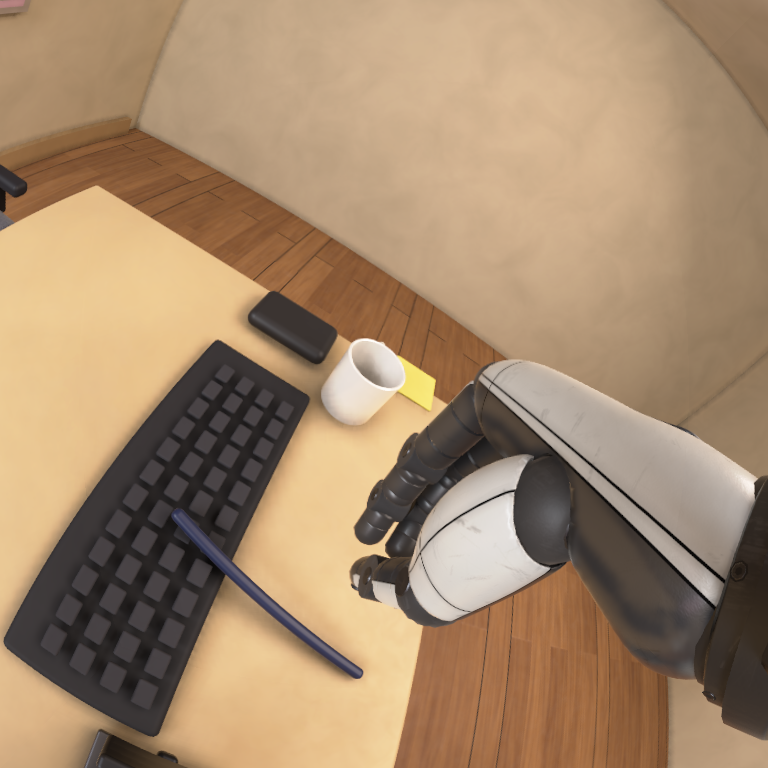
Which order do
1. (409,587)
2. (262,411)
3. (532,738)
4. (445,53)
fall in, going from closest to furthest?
1. (409,587)
2. (262,411)
3. (532,738)
4. (445,53)

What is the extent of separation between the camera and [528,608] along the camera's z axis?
1450 mm

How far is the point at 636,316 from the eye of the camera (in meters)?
2.34

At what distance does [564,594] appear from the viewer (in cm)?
161.7

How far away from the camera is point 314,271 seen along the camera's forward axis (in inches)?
83.70

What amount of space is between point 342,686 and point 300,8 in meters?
2.86

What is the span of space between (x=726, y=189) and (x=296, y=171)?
2.87 metres

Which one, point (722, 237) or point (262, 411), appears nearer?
point (262, 411)

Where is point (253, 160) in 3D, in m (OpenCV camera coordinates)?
(-0.879, -1.506, 2.217)

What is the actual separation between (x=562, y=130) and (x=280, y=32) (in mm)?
1802

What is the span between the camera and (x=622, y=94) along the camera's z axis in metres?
1.49

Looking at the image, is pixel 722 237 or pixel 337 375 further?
pixel 722 237

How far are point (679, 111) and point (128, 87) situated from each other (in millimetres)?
3570

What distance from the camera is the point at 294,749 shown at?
0.825ft

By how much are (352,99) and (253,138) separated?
720 millimetres

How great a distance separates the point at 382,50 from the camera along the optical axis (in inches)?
64.97

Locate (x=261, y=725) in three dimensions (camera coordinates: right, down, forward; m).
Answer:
(-0.117, 0.325, 0.255)

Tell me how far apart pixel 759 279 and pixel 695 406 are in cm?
126.2

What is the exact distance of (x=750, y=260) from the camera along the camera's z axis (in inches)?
70.43

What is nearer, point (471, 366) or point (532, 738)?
point (532, 738)

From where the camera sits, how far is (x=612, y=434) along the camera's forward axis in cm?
8.5

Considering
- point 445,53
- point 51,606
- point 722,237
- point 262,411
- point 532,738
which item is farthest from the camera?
point 722,237

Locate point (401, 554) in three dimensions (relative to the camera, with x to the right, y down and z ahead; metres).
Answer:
(0.011, 0.105, 0.223)
